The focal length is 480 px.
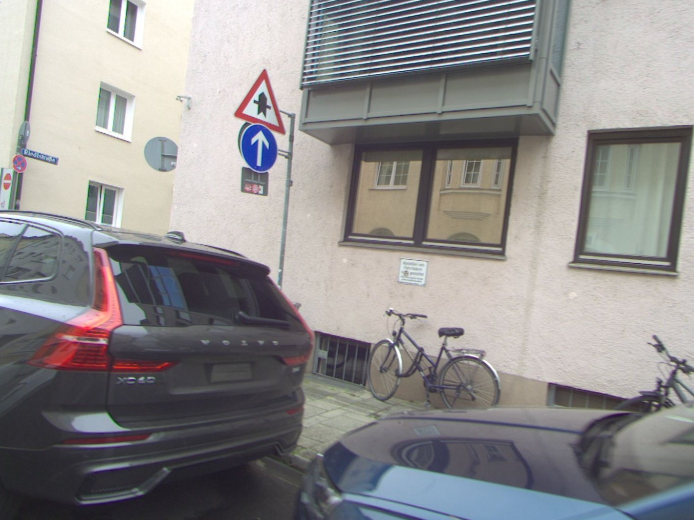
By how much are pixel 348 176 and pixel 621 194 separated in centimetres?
333

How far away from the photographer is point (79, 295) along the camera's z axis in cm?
237

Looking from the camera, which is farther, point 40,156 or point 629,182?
point 40,156

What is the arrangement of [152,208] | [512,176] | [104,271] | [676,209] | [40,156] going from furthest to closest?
[152,208], [40,156], [512,176], [676,209], [104,271]

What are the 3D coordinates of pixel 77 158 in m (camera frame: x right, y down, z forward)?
(-7.51, -2.71, 14.54)

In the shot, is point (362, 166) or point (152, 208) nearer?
point (362, 166)

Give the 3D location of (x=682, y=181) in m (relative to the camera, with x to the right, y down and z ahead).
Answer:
(3.13, -0.71, 4.26)

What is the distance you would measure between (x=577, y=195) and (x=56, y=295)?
447 cm

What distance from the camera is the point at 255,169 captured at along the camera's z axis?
642cm

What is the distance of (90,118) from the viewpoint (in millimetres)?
14775

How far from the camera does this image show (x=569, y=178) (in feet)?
15.8

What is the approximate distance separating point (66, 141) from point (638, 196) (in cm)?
1450

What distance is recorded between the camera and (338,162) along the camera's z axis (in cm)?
667

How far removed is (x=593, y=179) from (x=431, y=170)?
1.87 m

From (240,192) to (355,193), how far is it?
2.20 meters

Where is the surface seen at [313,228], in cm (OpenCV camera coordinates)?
(-46, -42, 686)

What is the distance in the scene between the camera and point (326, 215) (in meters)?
6.72

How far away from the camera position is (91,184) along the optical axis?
599 inches

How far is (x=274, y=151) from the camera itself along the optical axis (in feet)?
21.7

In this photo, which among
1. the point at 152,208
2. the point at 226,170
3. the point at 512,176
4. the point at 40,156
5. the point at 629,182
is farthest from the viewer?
the point at 152,208

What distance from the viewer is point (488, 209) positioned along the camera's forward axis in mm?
17504

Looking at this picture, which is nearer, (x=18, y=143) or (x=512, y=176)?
(x=512, y=176)

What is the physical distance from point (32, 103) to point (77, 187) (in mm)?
2242
